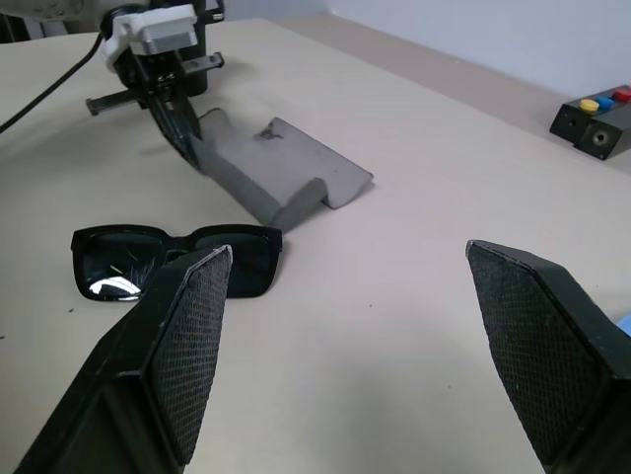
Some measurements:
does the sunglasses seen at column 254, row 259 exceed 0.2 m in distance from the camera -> Yes.
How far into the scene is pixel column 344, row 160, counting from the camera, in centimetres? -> Approx. 38.6 cm.
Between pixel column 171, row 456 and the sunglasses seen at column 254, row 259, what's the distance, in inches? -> Approx. 7.9 in.
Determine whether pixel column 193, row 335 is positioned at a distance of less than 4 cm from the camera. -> No.
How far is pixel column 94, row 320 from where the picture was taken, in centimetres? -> Approx. 23.6 cm.
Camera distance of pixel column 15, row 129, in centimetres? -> Approx. 39.0 cm.
